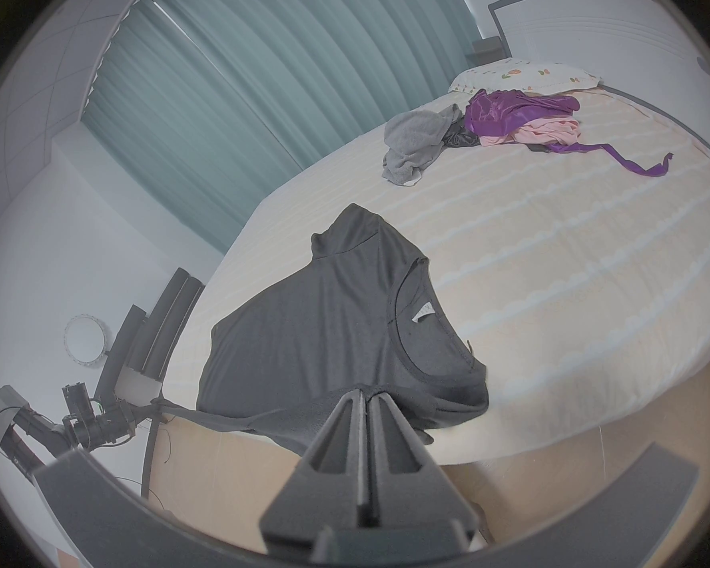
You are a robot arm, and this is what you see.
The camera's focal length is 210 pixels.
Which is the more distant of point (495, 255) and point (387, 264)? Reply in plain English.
Point (387, 264) sits farther back.
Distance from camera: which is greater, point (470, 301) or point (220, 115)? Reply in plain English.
Point (220, 115) is deeper.
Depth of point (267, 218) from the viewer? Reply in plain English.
Estimated at 98.7 centimetres.
